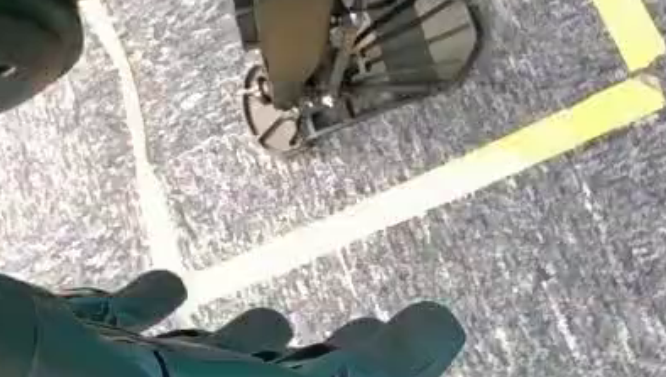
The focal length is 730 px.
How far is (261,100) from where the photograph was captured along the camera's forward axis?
53.4 centimetres

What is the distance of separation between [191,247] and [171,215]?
0.111 ft

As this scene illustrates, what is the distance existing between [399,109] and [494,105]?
0.067 metres

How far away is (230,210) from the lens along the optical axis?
0.594m

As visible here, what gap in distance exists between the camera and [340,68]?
509mm

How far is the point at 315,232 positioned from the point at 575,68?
0.218 metres

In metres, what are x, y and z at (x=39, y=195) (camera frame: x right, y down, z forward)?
(-0.285, 0.007, 0.688)

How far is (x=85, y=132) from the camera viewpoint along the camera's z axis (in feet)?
2.170

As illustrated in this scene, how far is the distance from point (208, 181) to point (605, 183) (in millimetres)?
302

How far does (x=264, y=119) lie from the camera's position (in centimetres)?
55.8

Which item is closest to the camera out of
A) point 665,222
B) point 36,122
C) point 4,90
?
point 4,90

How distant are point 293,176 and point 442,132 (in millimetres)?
122

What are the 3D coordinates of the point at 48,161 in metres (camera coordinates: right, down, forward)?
(-0.275, -0.026, 0.682)

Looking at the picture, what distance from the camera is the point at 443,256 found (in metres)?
0.520

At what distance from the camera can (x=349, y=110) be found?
52.8 centimetres

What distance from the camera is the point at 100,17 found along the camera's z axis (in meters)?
0.650

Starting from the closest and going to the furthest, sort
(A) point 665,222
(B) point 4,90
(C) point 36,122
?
(B) point 4,90
(A) point 665,222
(C) point 36,122

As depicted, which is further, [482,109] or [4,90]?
[482,109]

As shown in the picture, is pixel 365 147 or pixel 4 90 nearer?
pixel 4 90

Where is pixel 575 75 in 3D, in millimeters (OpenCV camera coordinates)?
(153, -73, 479)

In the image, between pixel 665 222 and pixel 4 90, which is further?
pixel 665 222

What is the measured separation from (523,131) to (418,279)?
126mm

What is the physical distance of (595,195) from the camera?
18.80 inches
